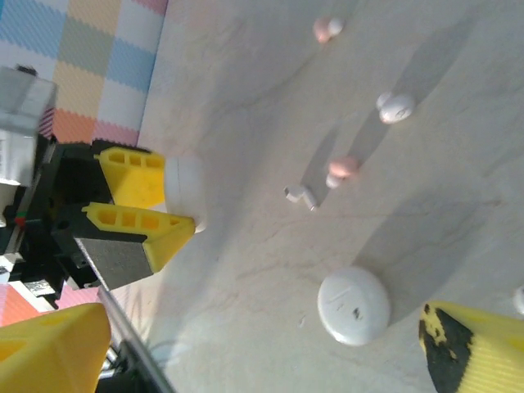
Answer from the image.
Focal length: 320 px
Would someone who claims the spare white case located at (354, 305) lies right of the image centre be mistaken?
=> no
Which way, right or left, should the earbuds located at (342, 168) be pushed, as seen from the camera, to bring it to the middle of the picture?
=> left
